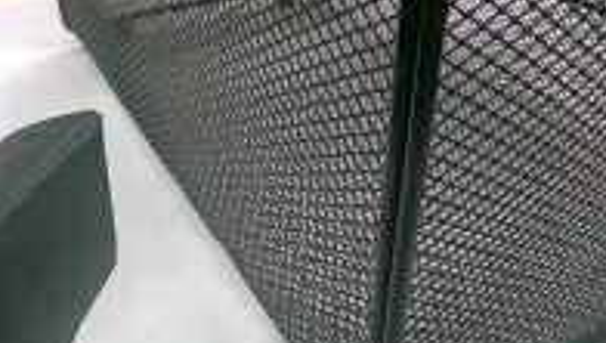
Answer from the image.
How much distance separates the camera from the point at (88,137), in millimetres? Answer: about 97 millimetres
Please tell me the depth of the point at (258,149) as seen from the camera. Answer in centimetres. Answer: about 17.5 centimetres
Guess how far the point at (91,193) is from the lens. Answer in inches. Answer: about 3.9 inches
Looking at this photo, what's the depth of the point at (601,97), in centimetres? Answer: about 12.6 centimetres
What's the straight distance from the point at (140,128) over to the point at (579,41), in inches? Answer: about 8.7 inches
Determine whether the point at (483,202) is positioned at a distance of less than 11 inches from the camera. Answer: yep
